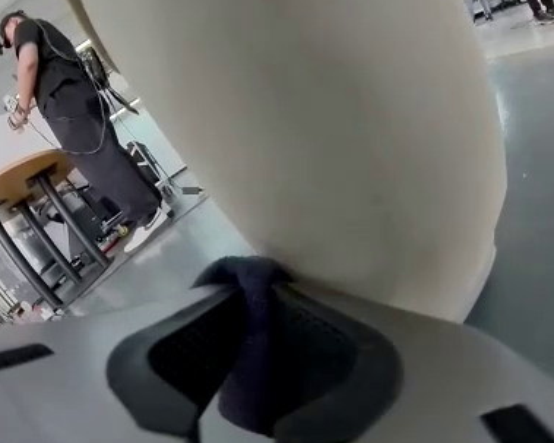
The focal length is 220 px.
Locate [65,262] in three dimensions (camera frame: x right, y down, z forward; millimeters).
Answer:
(-1506, 380, 1212)

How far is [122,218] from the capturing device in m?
1.614

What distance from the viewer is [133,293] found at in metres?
0.643

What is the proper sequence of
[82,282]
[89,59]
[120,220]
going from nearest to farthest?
[89,59] → [82,282] → [120,220]

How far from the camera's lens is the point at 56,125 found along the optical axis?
28.18 inches

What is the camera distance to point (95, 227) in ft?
5.098

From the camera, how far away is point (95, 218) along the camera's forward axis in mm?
1542

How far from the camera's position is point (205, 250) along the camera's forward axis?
64.5cm

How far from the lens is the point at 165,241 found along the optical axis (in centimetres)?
95.0

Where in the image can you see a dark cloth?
[246,370]

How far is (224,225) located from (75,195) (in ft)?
5.451

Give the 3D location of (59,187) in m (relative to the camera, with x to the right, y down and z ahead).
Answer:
(-1.791, -0.186, 1.316)

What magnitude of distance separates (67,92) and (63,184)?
3.276 ft

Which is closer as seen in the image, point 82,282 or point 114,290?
point 114,290

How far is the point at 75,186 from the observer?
1.466 m

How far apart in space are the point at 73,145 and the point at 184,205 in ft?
2.546

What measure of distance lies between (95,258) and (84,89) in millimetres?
1007

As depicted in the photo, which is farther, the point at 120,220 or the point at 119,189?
the point at 120,220
